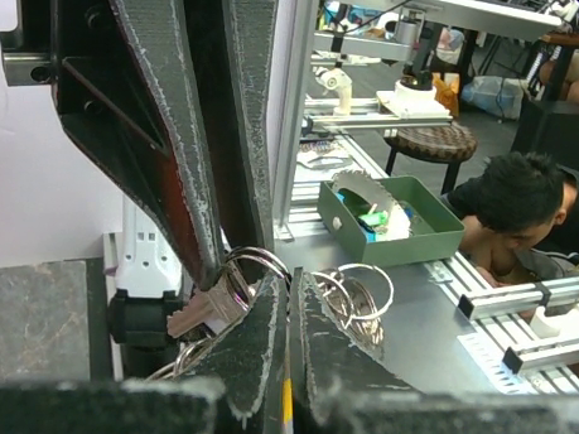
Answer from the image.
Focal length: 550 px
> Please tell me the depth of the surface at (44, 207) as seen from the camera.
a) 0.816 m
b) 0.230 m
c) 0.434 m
a) 0.816 m
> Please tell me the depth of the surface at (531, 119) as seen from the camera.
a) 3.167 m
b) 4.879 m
a) 3.167 m
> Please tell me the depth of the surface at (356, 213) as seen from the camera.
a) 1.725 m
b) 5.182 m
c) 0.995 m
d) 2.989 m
c) 0.995 m
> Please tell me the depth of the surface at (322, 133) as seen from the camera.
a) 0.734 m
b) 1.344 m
b) 1.344 m
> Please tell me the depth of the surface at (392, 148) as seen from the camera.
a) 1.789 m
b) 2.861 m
a) 1.789 m
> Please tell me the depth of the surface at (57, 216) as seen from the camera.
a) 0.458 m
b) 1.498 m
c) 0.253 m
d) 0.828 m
d) 0.828 m
